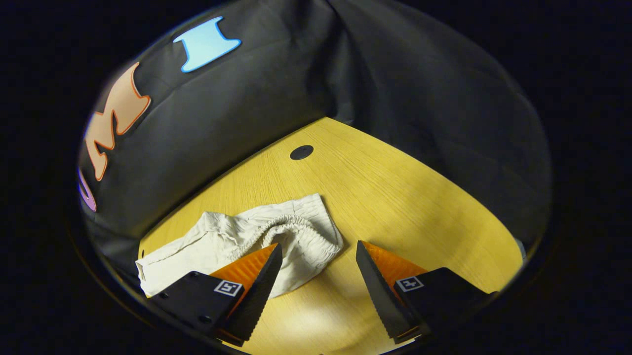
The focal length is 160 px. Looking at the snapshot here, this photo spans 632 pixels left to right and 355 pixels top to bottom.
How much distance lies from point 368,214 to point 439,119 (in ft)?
1.44

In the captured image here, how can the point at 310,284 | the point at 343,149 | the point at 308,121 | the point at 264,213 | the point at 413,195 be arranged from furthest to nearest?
the point at 308,121, the point at 343,149, the point at 264,213, the point at 413,195, the point at 310,284

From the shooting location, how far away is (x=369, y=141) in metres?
0.31

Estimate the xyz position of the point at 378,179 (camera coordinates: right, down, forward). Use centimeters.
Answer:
(9.3, -0.4, 22.6)

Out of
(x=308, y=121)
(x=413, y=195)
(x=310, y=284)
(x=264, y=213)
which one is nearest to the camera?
(x=310, y=284)

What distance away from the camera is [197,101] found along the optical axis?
0.741ft

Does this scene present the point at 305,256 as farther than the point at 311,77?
No

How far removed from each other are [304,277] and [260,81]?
1.358ft

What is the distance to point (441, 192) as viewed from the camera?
0.573 feet

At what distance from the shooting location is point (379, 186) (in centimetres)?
21.4

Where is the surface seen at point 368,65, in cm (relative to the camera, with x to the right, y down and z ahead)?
(15.4, -39.4, 33.3)

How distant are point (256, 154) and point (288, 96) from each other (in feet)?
0.65

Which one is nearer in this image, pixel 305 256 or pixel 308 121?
pixel 305 256

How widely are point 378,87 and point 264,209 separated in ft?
1.67

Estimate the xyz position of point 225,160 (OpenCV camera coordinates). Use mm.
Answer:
(-243, -64, 368)

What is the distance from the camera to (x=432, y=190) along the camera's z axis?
181 millimetres

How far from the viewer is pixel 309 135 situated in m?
0.40

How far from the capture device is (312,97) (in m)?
0.38

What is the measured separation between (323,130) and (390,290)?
1.331 feet

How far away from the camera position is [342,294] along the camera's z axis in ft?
0.42

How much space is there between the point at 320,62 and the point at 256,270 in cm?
47.7

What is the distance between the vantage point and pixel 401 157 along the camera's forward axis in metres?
0.24

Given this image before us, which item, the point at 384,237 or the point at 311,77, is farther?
the point at 311,77
